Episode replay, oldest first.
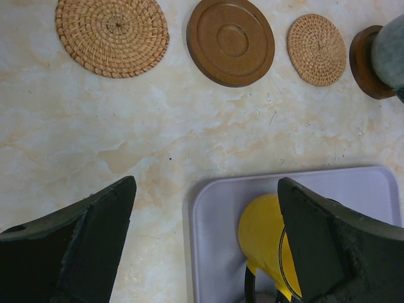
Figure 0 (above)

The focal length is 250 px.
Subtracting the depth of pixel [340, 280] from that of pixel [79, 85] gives 15.7 cm.
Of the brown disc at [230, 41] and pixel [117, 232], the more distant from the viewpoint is the brown disc at [230, 41].
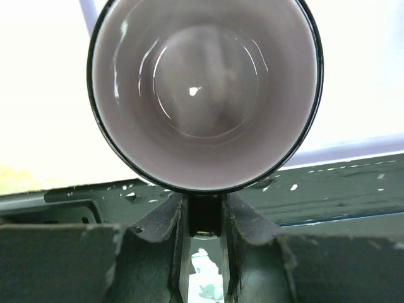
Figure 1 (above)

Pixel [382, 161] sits 21.6 cm from the camera.
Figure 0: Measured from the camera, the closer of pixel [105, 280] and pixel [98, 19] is pixel [105, 280].
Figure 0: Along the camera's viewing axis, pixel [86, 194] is 23.1 cm out.
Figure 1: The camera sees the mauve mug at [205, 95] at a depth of 14.8 cm.
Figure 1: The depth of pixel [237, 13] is 11.4 cm.
